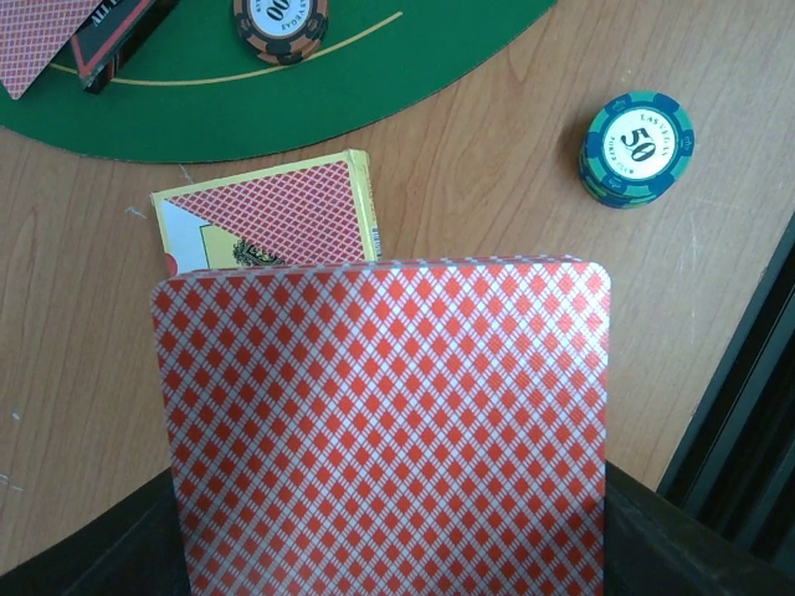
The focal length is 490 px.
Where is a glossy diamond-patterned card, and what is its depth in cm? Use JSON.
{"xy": [388, 425], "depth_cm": 6.8}
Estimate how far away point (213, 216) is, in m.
0.20
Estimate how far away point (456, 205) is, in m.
0.21
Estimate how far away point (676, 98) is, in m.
0.20
